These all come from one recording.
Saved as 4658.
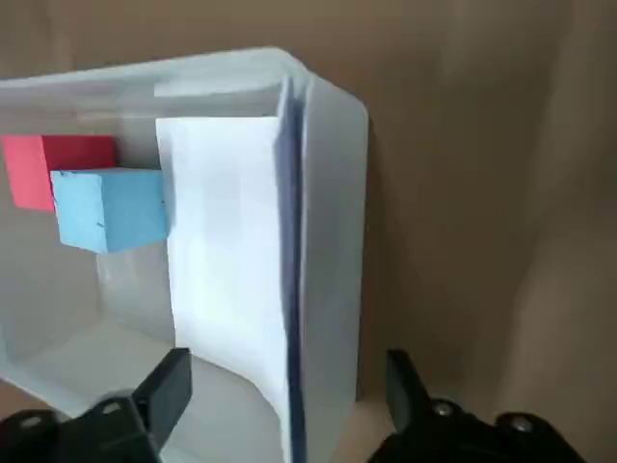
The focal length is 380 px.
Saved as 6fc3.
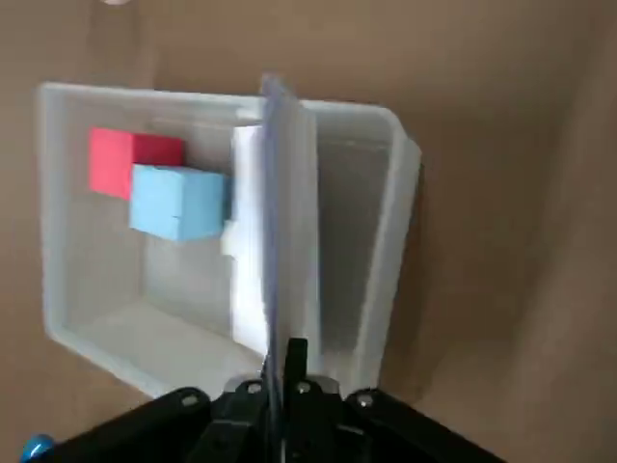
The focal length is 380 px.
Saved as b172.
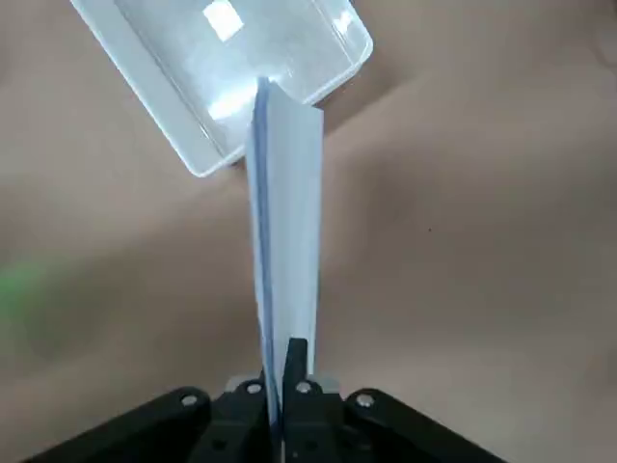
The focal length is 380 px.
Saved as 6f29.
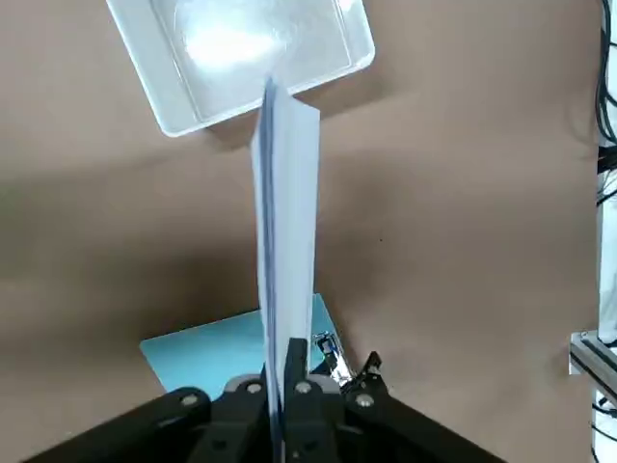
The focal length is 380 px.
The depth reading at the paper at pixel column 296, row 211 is 14.1 cm.
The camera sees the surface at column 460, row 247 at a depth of 53.5 cm.
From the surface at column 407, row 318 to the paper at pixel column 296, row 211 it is 47.5 cm.
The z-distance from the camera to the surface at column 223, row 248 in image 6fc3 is 38.0 cm.
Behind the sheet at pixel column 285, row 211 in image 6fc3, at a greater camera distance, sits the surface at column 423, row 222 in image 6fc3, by 16.5 cm.
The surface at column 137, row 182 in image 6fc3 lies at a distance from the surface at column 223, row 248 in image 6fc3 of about 10.1 cm.
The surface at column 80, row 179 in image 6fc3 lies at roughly 36.4 cm from the camera.
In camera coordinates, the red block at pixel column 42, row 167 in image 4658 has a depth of 29.4 cm.
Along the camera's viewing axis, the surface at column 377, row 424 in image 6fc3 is 9.3 cm out.
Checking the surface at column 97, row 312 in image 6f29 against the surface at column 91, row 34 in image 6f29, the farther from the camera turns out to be the surface at column 97, row 312 in image 6f29.
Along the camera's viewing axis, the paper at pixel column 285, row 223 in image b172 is 14.0 cm out.
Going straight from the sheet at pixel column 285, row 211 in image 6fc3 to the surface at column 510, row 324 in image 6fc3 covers 22.3 cm.
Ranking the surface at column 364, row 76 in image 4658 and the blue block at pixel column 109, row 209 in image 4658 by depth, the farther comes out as the blue block at pixel column 109, row 209 in image 4658.
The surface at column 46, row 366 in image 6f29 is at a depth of 61.5 cm.
